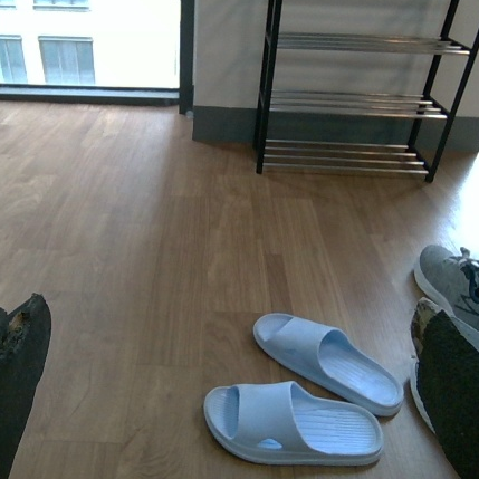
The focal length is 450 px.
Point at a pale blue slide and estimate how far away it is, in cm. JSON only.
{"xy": [317, 351], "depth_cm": 67.1}
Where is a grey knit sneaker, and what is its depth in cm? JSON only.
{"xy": [467, 288], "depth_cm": 74.9}
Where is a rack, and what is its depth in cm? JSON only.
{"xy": [390, 155], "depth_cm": 136.9}
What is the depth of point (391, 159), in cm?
135.0
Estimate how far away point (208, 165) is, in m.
1.311
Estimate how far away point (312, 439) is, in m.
0.585
